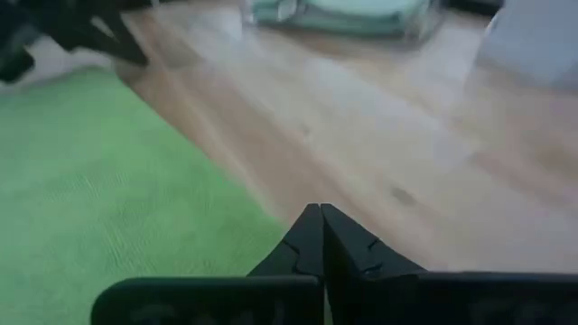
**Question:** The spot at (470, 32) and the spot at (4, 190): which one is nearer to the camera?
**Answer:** The spot at (4, 190).

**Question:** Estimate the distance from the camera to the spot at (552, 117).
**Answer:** That's 19.1 cm.

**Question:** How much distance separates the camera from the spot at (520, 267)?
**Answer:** It's about 11.5 cm away.

